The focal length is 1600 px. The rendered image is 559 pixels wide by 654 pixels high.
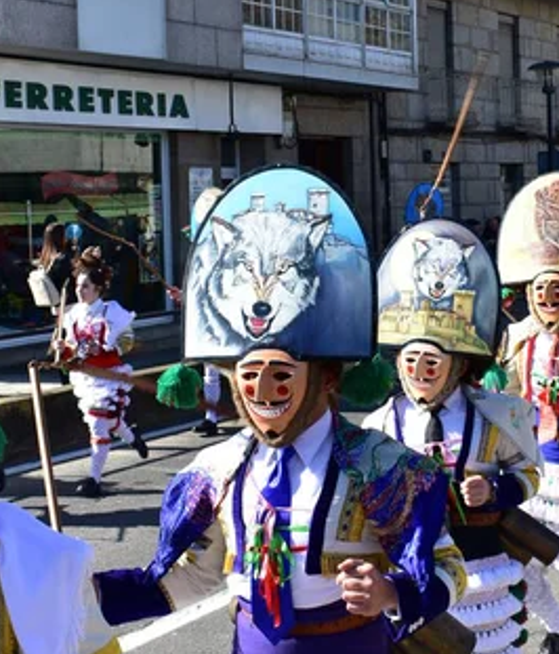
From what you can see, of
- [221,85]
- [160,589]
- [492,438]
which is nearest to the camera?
[160,589]

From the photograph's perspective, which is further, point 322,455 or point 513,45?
point 513,45

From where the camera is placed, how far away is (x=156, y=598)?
12.8 feet

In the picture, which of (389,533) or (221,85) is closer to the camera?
(389,533)

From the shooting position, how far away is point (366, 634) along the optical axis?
13.6ft

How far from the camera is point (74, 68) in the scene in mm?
22094

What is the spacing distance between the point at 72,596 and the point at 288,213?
1504 mm

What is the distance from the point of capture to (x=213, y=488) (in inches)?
167

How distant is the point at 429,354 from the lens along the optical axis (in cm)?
566

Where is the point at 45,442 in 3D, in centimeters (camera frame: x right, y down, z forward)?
(-73, 36, 503)

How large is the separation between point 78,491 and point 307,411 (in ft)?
30.1

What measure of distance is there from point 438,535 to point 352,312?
62cm

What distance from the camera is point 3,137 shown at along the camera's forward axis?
21212 mm

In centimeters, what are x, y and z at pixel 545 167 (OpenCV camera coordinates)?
(445, -267, 2681)

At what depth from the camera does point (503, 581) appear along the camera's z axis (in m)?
5.81

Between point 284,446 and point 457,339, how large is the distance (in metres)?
1.63

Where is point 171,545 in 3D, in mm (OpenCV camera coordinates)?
(-283, 570, 4158)

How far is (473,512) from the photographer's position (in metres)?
5.80

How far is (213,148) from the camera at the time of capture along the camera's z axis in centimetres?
2560

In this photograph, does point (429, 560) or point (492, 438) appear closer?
point (429, 560)

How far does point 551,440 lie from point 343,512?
342cm

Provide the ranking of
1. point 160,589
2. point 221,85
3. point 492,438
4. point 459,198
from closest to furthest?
point 160,589
point 492,438
point 221,85
point 459,198

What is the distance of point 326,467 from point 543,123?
34.1 metres
